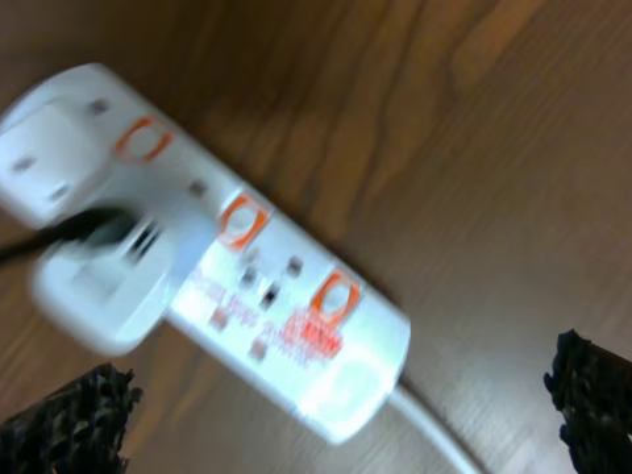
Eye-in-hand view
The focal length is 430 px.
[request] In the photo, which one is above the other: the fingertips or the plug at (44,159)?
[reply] the plug at (44,159)
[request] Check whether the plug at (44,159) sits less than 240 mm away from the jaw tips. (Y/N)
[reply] Y
